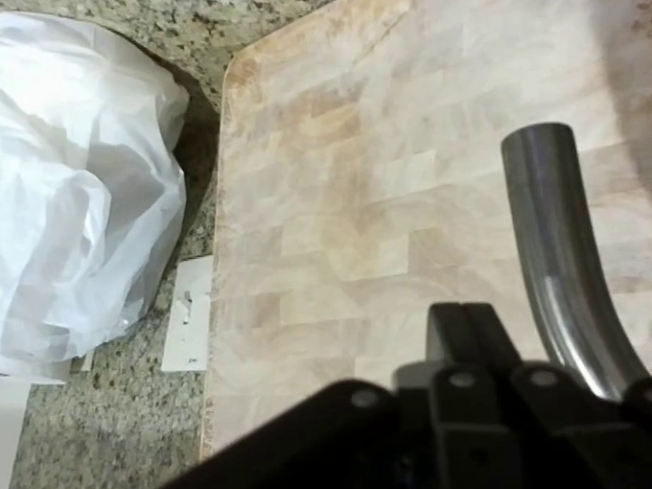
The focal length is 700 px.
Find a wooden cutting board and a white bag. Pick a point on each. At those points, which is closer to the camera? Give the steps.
Wooden cutting board: at (517, 33), depth ≈ 40.4 cm
White bag: at (44, 107), depth ≈ 58.3 cm
Depths: 40.4 < 58.3
Closer to the camera: wooden cutting board
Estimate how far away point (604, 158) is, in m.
0.355
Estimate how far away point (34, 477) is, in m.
0.821
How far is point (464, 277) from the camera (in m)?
0.403
